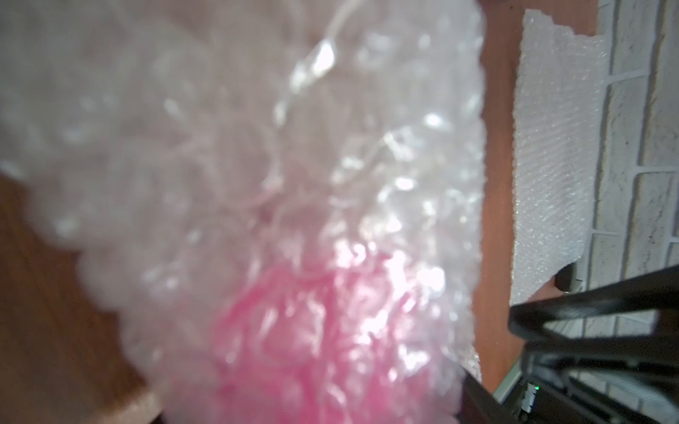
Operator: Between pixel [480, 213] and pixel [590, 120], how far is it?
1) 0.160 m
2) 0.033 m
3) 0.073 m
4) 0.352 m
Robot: 4
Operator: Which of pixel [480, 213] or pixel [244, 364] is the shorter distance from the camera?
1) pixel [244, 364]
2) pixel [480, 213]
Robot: 1
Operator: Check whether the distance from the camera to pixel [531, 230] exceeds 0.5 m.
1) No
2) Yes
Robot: 1
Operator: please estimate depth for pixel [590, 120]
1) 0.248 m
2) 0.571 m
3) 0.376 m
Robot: 3
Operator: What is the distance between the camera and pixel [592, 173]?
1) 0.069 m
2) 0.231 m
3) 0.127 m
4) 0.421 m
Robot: 4
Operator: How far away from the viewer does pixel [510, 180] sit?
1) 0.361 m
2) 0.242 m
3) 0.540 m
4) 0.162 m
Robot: 2
